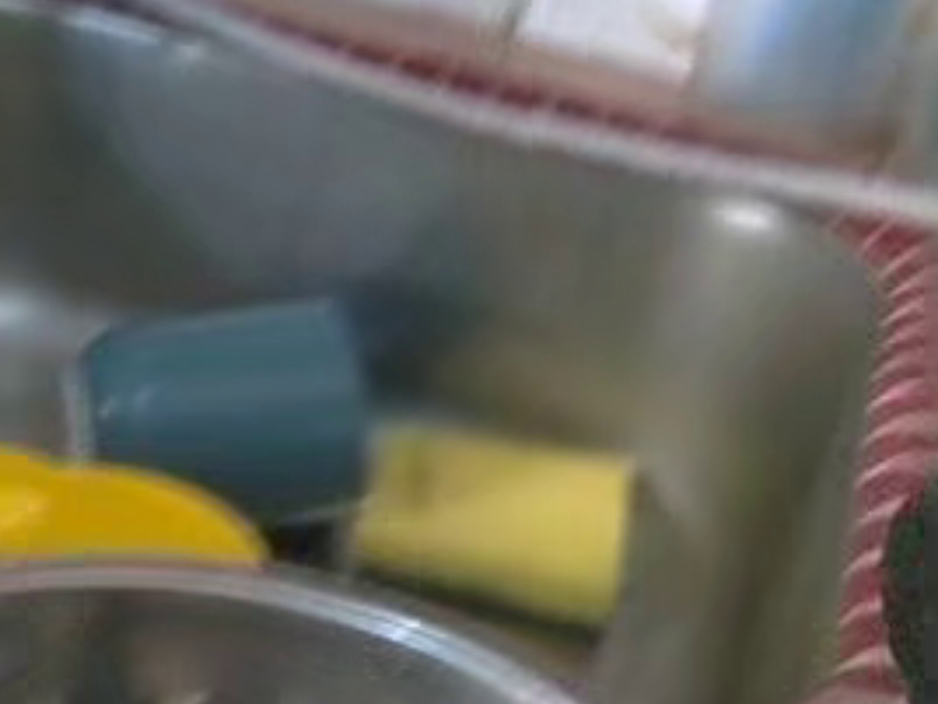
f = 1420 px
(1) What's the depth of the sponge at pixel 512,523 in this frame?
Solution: approximately 49.3 centimeters
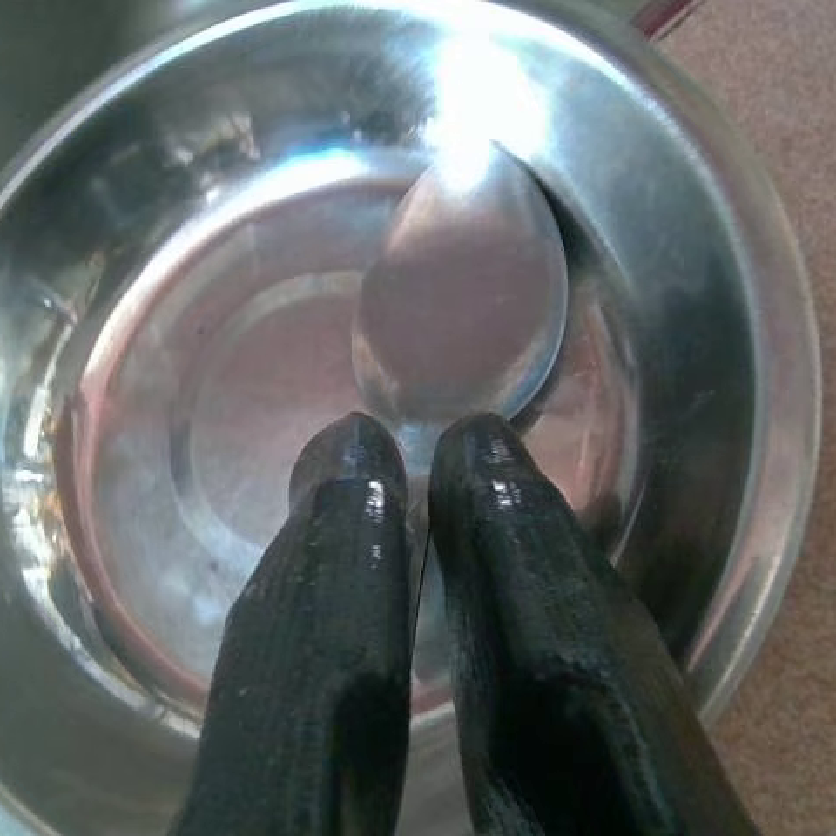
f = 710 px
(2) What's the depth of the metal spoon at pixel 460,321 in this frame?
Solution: approximately 13.0 centimeters
